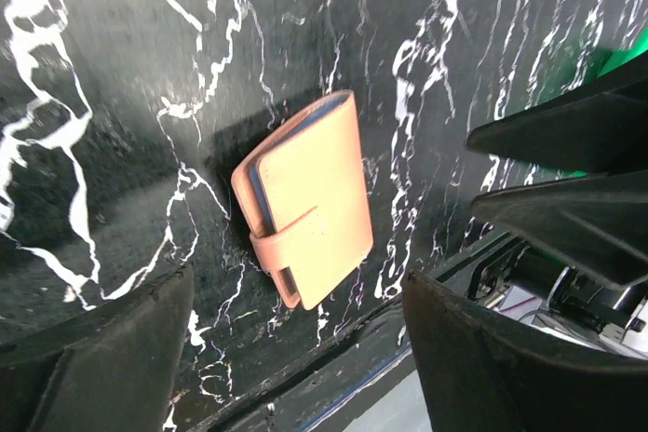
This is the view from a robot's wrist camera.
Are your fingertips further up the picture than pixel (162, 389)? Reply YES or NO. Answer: YES
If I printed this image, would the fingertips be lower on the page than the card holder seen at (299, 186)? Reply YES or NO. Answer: YES
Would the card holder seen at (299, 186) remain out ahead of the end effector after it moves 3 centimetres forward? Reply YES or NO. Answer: YES
